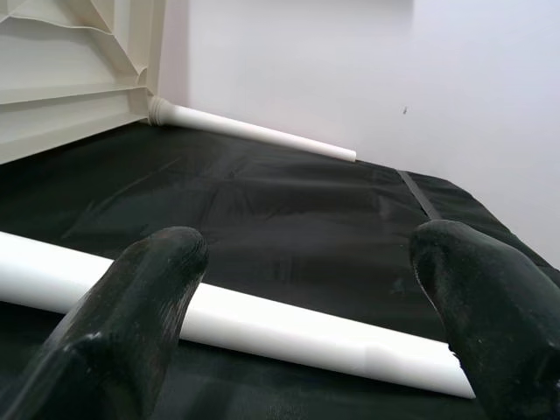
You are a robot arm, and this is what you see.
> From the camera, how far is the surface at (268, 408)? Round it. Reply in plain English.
The camera is 0.16 meters from the surface at (268, 408).
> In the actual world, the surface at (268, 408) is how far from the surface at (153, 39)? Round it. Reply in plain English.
Estimated: 0.61 meters.
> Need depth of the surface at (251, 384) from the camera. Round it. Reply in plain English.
The depth is 0.17 meters.
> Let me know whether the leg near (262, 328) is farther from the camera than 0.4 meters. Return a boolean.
false
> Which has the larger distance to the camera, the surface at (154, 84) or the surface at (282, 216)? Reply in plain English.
the surface at (154, 84)
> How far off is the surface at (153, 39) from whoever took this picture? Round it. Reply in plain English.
About 0.60 meters from the camera.
